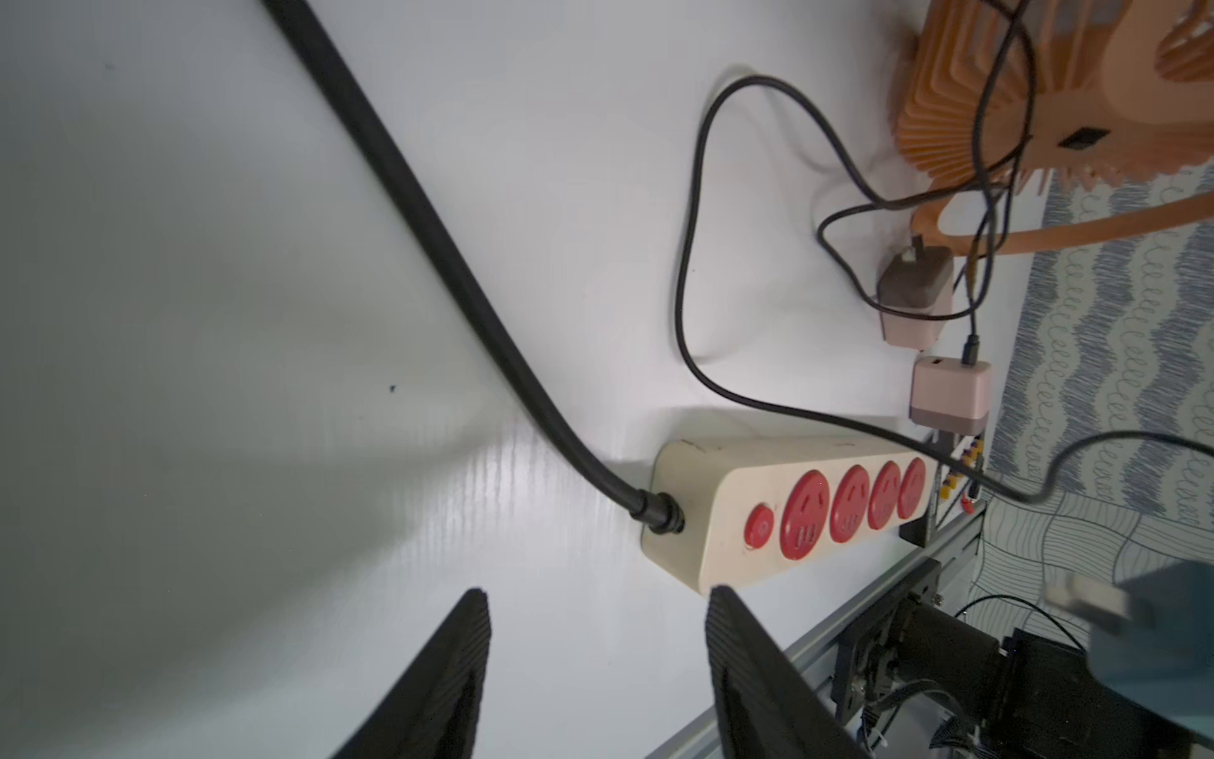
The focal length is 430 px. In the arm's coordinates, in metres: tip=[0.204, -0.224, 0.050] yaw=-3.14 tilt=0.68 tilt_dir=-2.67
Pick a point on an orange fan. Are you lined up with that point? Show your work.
Orange fan: pixel (1097, 83)
Going straight down, the gripper lands at: (512, 522)
Error right in the picture ≈ 0.221 m
Error up in the picture ≈ 0.142 m
Picture right, in the arm's axes = (cos(yaw), sin(yaw)) = (cos(-3.14), sin(-3.14)) = (-1.000, -0.002)
Picture up, in the arm's axes = (-sin(yaw), cos(yaw)) = (0.002, -1.000)
Move = error right × picture right + error up × picture up = 0.221 × (-1.000, -0.002) + 0.142 × (0.002, -1.000) = (-0.221, -0.142) m
New position = tip + move = (0.204, -0.224) + (-0.221, -0.142) = (-0.017, -0.366) m
Length of the move = √((-0.221)² + (-0.142)²) = 0.263 m
Lined up (within 0.02 m)? 0.263 ≥ 0.02, so no
